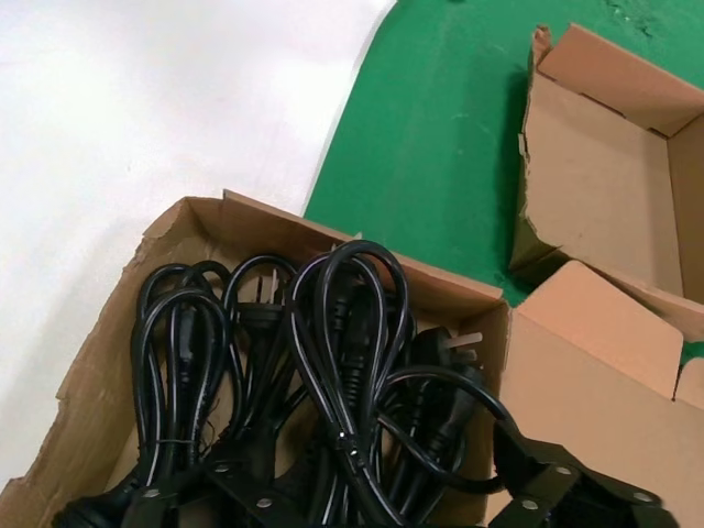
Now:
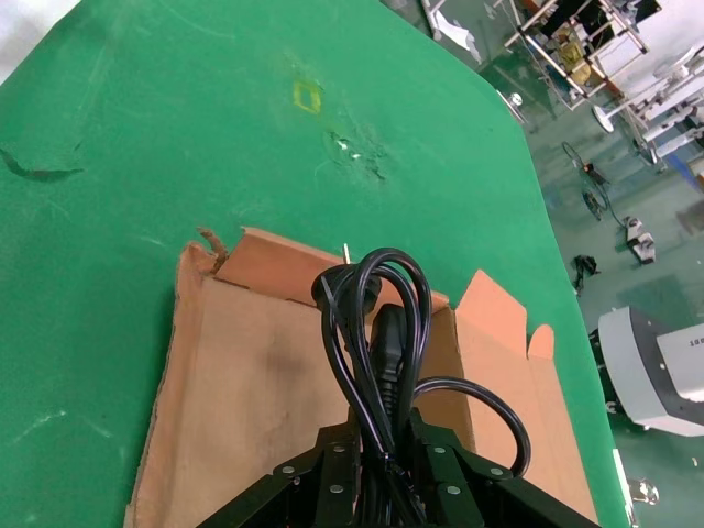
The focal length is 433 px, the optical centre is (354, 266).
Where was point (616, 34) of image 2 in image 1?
out of view
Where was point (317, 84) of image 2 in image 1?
out of view
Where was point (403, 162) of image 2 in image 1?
[669, 26]
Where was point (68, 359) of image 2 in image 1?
[466, 92]
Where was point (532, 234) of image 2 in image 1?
out of view
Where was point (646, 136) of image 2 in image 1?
out of view
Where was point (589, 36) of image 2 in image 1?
out of view
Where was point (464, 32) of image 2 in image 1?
out of view
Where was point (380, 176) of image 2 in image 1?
[647, 34]
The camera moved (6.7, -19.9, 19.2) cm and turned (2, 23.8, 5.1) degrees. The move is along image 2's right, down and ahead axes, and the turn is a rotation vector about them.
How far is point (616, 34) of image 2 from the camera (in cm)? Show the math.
In image 1: out of view, so can't triangulate
Depth by eye ≈ 372.7 cm
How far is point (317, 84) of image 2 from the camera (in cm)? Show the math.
In image 1: out of view, so can't triangulate
Depth by eye ≈ 46.0 cm
